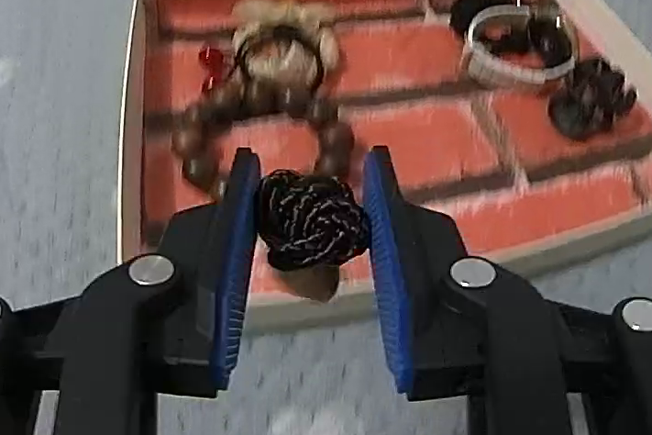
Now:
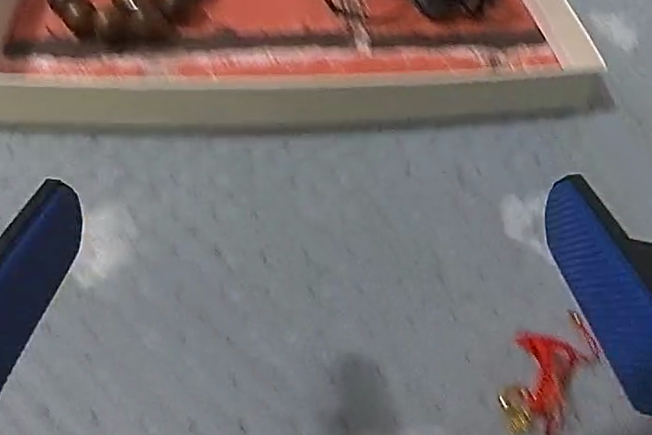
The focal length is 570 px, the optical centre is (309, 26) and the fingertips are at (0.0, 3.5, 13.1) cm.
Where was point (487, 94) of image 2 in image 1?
[651, 221]
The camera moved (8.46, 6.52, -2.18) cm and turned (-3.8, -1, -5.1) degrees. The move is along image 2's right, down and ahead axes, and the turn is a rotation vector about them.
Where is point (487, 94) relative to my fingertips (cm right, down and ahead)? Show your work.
In image 1: (651, 221)
Lens distortion: too large to triangulate
Depth ≈ 26.6 cm
Right of the camera ≈ 8.6 cm
Down from the camera ≈ 3.3 cm
Offset = (right, down, depth) - fingertips = (8.6, 3.3, 26.6) - (0.0, 3.5, 13.1) = (8.6, -0.2, 13.5) cm
Between the fingers? no
